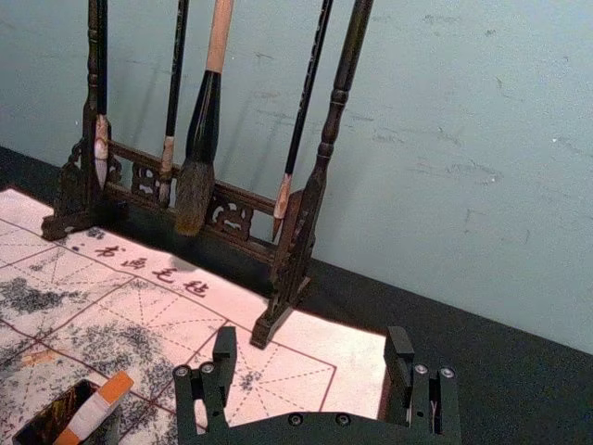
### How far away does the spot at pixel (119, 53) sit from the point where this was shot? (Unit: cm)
46.2

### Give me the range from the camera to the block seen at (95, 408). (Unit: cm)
17.2

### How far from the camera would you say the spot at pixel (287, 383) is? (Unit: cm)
27.1

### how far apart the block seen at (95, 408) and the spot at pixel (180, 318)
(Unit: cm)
13.5

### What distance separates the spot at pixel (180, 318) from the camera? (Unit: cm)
30.7

